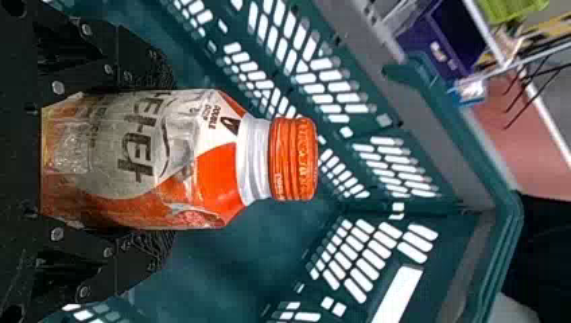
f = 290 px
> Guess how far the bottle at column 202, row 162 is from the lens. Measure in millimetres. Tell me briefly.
Approximately 122 mm.
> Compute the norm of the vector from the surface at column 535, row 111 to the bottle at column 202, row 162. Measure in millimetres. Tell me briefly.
~2727 mm
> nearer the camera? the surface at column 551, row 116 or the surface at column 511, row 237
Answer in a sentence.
The surface at column 511, row 237 is the nearer one.
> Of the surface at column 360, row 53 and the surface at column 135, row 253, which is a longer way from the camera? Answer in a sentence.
That's the surface at column 360, row 53.
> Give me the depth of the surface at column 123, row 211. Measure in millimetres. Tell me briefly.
Looks like 131 mm.
